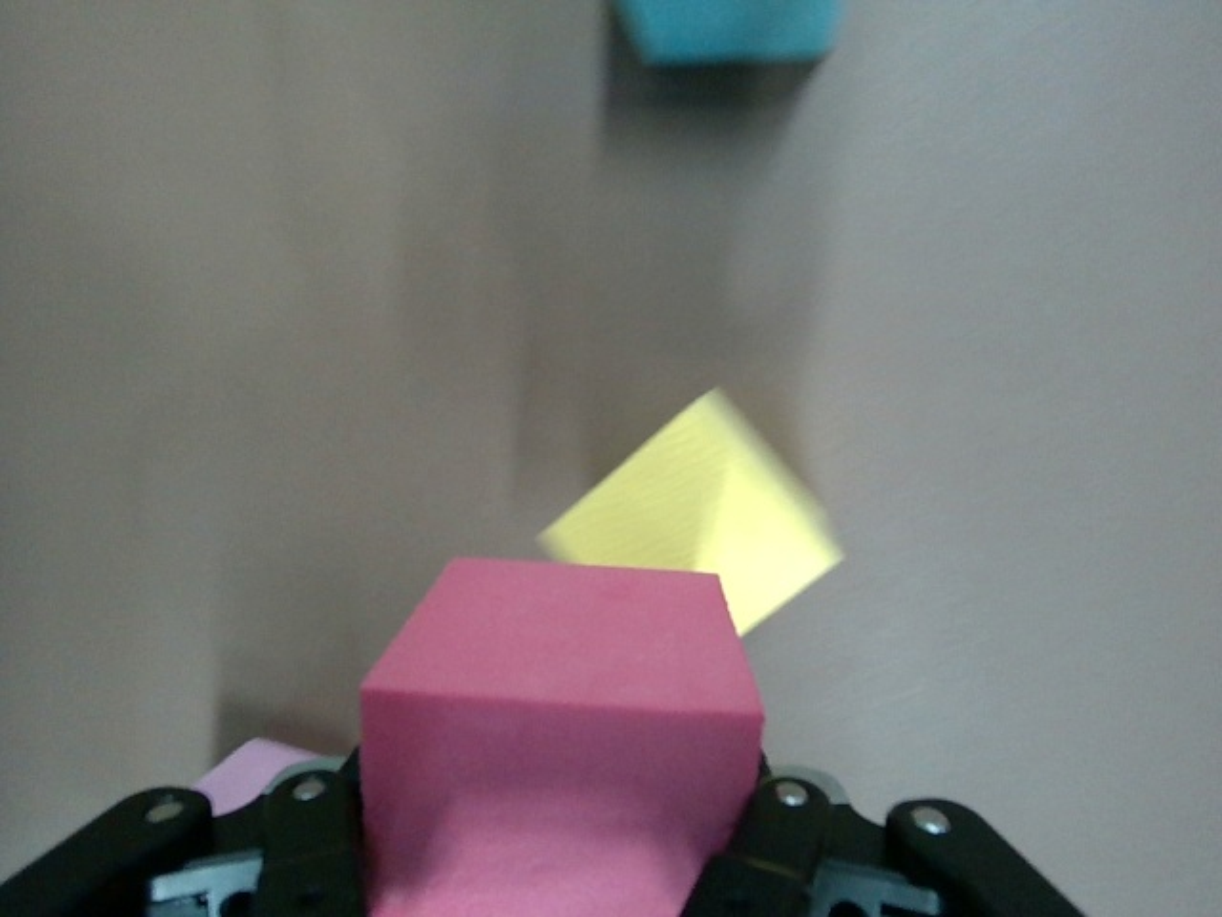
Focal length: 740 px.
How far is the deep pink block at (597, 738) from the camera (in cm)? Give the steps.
True size ≈ 6.0 cm
Edges: (363, 738), (760, 738)
Apparent size = 760 − 363 = 397 px
Depth = focal length × true size ÷ apparent size = 740 × 6.0 ÷ 397 = 11.2 cm
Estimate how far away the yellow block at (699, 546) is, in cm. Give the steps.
True size ≈ 5.8 cm
Edges: (627, 463), (762, 619)
Apparent size = √((762 − 627)² + (619 − 463)²) = 206 px
Depth = focal length × true size ÷ apparent size = 740 × 5.8 ÷ 206 = 20.8 cm
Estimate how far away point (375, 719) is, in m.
0.110
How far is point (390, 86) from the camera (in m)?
0.271
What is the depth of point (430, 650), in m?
0.123
